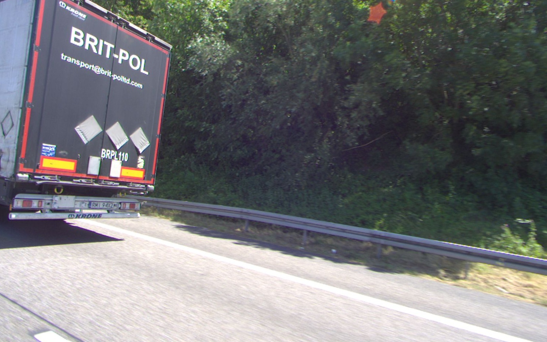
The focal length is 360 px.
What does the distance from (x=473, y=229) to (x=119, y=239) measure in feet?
30.7

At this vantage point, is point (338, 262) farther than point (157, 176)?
Yes

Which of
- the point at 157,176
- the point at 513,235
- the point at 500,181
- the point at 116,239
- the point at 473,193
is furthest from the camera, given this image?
the point at 473,193

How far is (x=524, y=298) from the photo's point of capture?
23.2 ft

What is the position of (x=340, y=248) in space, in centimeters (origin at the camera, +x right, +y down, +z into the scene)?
(187, 208, 1006)

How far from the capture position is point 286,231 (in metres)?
12.0

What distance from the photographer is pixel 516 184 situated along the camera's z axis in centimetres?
1199

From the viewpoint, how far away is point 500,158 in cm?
1100

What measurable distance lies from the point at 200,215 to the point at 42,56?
9.44 m

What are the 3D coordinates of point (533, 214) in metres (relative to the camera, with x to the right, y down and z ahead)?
(7.85, 1.25, 10.86)

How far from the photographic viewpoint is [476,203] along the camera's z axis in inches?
456

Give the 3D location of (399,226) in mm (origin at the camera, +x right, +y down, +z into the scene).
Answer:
(3833, 1633, 10901)

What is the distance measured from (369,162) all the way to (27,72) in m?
13.4

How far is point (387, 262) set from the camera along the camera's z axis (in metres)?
9.04

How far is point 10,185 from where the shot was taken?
6473 mm

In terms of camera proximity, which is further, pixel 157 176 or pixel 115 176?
pixel 157 176

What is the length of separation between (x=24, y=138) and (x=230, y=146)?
37.4 feet

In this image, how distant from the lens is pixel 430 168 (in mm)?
11730

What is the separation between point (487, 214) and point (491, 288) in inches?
177

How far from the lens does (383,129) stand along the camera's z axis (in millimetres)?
16273

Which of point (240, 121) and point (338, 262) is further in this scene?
point (240, 121)

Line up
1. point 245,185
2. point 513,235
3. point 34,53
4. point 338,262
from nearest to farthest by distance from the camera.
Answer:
1. point 34,53
2. point 338,262
3. point 513,235
4. point 245,185

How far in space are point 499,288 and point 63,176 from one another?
8392 millimetres
